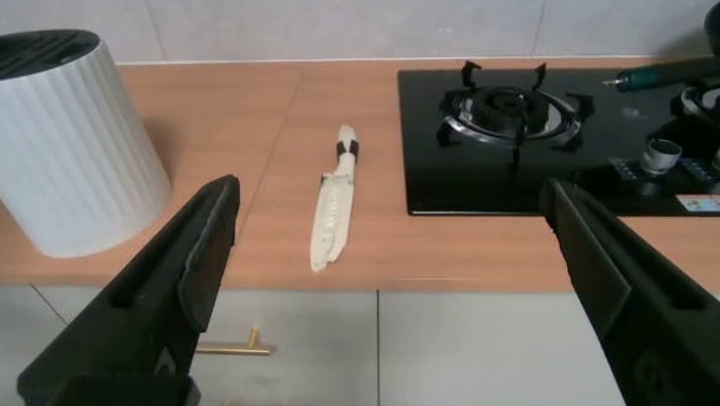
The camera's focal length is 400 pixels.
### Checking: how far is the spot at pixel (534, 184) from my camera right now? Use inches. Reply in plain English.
It's roughly 20.6 in from the lens.

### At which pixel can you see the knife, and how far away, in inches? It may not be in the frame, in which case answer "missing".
(333, 201), 19.2 in

